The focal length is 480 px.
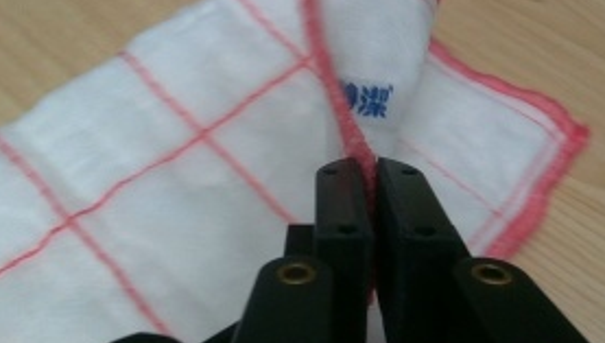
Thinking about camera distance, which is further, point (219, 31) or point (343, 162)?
point (219, 31)

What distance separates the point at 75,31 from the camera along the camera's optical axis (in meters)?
0.172

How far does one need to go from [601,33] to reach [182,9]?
16.9 centimetres

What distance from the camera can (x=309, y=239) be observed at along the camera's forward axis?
0.284 ft

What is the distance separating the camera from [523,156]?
16.1 cm

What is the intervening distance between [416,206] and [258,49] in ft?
0.318

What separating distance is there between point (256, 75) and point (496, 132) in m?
0.086

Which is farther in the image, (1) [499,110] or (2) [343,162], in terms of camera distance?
(1) [499,110]

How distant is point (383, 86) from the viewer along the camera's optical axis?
15.0 centimetres

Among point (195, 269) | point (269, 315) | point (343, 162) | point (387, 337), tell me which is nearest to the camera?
point (269, 315)

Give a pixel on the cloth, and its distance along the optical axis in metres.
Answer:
(184, 169), 0.147 metres

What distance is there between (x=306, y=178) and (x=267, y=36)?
0.053 m

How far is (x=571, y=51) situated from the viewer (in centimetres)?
18.7

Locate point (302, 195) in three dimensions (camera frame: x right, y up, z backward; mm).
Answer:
(0, -8, -148)

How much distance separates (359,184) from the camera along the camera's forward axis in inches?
3.80

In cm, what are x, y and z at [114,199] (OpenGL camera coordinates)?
(-5.5, -0.8, -14.2)

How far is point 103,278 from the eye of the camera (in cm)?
13.2

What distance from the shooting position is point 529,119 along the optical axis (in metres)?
0.169
